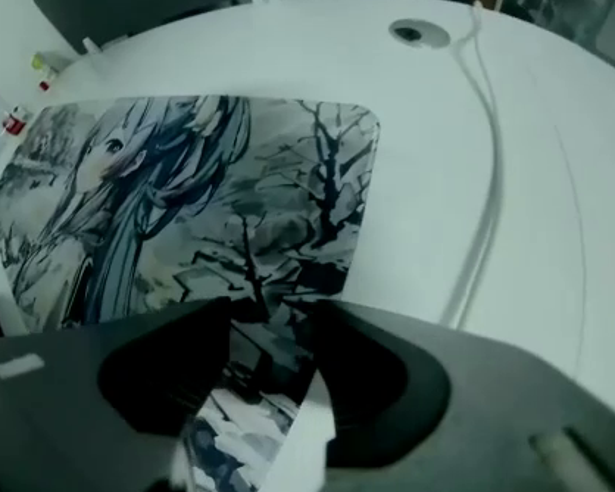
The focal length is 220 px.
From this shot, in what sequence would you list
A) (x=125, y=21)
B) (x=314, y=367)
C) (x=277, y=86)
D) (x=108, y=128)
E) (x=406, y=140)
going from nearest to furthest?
(x=314, y=367) → (x=406, y=140) → (x=277, y=86) → (x=108, y=128) → (x=125, y=21)

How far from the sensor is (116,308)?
4.95 inches

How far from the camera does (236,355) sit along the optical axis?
4.48 inches

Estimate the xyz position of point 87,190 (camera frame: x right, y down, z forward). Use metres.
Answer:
(-0.221, -0.043, 0.155)

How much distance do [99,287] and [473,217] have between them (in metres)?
0.258

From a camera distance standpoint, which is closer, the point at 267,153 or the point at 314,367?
the point at 314,367

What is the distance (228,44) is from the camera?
181 millimetres

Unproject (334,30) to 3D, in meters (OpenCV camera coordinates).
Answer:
(0.038, -0.222, 0.165)

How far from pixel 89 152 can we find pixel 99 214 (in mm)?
110

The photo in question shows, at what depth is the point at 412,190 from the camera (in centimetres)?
12.3

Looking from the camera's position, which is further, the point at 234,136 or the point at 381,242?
the point at 234,136

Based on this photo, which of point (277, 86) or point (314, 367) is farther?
point (277, 86)

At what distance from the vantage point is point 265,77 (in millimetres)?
158

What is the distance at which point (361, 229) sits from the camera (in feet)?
0.402

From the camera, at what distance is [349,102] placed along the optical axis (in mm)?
142

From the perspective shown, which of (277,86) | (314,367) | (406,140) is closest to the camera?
(314,367)

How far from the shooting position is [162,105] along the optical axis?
0.169 m

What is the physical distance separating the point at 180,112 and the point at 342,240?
188 mm

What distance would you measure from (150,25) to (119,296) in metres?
0.510

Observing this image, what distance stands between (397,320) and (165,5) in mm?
531

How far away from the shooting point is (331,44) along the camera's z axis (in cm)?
15.9

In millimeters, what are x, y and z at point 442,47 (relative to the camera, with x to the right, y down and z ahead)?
(139, -177, 145)
